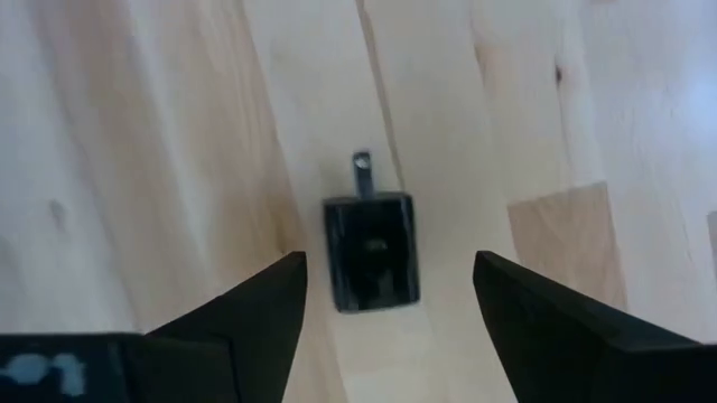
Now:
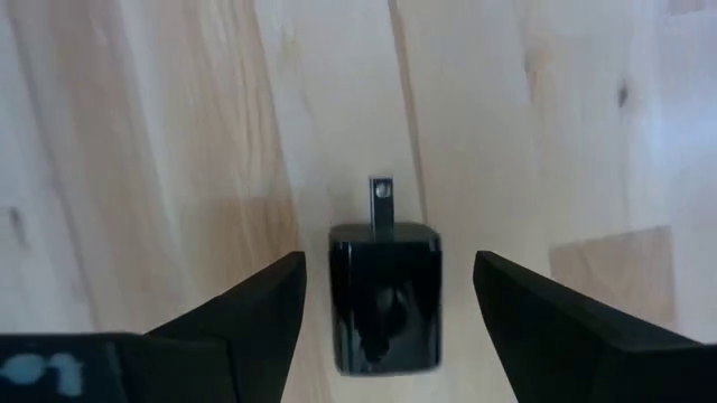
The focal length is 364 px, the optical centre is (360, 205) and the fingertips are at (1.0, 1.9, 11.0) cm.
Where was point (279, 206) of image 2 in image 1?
[279, 187]
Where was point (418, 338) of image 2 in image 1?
[399, 280]
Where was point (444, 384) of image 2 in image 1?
[424, 315]
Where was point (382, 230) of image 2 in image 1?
[365, 193]
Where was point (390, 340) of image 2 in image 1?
[377, 283]
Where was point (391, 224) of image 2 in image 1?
[371, 188]
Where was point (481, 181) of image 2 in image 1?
[445, 152]
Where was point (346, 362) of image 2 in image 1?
[343, 302]
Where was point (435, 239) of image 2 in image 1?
[407, 198]
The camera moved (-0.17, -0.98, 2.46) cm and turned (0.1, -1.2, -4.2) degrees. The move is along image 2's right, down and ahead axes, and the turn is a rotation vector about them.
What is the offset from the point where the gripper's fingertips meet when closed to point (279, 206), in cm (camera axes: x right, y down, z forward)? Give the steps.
Match in image 1: (279, 187)
Lens distortion: small
With the camera's turn undone = (279, 187) rotated by (-0.1, 1.2, 4.2) degrees = (288, 182)
Parallax in y = 182 - 206 = -24 px
Pixels from centre = 182 - 205 = -23 px
Depth = (focal length · move down - pixels from centre · move ahead) / parallax = (364 · (-0.98) - (-23) · 2.46) / (-24) = (-356.72 - (-56.58)) / (-24) = -300.14 / (-24) = 12.5 cm
Right of the camera = (x - centre x) · depth / focal length = (279 - 360) · 12.5 / 364 = -2.8 cm
Down from the camera = (y - centre y) · depth / focal length = (206 - 205) · 12.5 / 364 = 0.0 cm
From the fingertips = (right, down, depth) - fingertips = (-2.8, 0.0, 12.5) - (1.0, 1.9, 11.0) = (-3.8, -1.9, 1.5) cm
Between the fingers? no
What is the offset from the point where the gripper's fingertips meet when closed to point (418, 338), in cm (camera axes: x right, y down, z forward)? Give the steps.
Match in image 1: (399, 280)
Lens distortion: small
With the camera's turn undone = (399, 280) rotated by (-0.1, 1.2, 4.2) degrees = (401, 284)
Parallax in y = 284 - 338 = -54 px
Pixels from centre = 284 - 205 = 79 px
Depth = (focal length · move down - pixels from centre · move ahead) / parallax = (364 · (-0.98) - 79 · 2.46) / (-54) = (-356.72 - 194.34) / (-54) = -551.06 / (-54) = 10.2 cm
Right of the camera = (x - centre x) · depth / focal length = (418 - 360) · 10.2 / 364 = 1.6 cm
Down from the camera = (y - centre y) · depth / focal length = (338 - 205) · 10.2 / 364 = 3.7 cm
From the fingertips = (right, down, depth) - fingertips = (1.6, 3.7, 10.2) - (1.0, 1.9, 11.0) = (0.6, 1.8, -0.8) cm
Between the fingers? maybe
